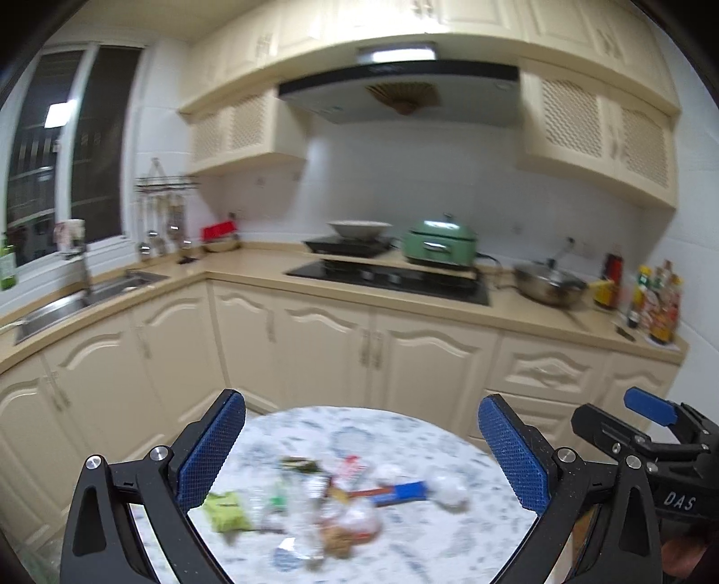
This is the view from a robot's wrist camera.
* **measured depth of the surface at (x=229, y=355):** 1425mm
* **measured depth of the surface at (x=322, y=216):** 1599mm
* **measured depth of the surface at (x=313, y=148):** 1473mm
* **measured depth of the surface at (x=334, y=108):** 1118mm
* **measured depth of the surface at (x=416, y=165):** 1314mm
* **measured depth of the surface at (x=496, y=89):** 714mm
